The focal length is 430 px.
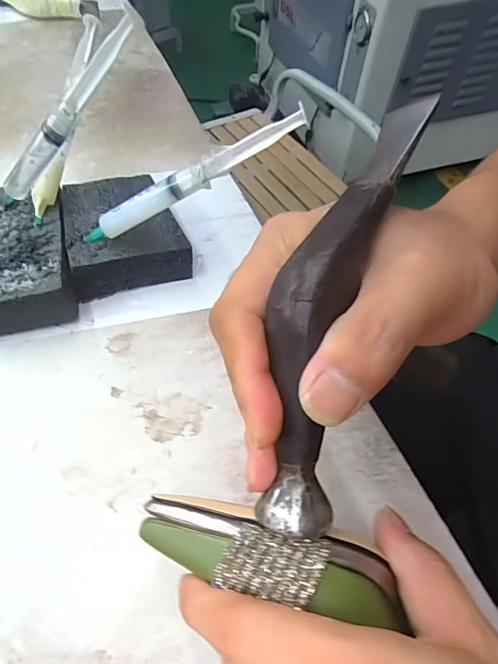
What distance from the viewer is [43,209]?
0.33 meters

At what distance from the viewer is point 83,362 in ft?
0.95

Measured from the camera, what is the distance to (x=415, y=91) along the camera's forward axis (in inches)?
52.53

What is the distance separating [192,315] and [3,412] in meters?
0.14

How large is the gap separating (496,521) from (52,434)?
40.2 centimetres

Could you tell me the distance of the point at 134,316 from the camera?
0.32 m

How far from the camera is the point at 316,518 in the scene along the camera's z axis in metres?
0.16

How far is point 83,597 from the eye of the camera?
0.676 feet

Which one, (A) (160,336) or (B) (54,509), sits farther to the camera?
(A) (160,336)

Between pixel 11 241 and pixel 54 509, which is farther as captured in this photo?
pixel 11 241

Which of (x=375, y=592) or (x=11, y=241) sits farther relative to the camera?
(x=11, y=241)

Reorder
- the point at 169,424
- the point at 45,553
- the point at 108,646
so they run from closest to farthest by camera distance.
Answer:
the point at 108,646, the point at 45,553, the point at 169,424

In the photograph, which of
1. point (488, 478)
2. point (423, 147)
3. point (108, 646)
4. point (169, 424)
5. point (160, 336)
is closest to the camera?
point (108, 646)

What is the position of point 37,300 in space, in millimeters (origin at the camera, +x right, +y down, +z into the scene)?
(-144, -20, 285)

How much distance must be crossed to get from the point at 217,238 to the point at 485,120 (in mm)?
1555

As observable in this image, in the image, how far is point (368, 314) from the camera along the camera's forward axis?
14.2 centimetres

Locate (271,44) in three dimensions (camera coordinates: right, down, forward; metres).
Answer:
(0.072, -1.061, 1.741)

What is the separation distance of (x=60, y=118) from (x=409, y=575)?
32.0 centimetres

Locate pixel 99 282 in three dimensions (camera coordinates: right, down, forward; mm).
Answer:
(-111, -35, 316)

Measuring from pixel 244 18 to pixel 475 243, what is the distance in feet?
8.50

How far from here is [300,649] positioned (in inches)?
4.95

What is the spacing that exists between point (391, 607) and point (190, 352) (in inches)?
7.57

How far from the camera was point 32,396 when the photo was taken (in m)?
0.27
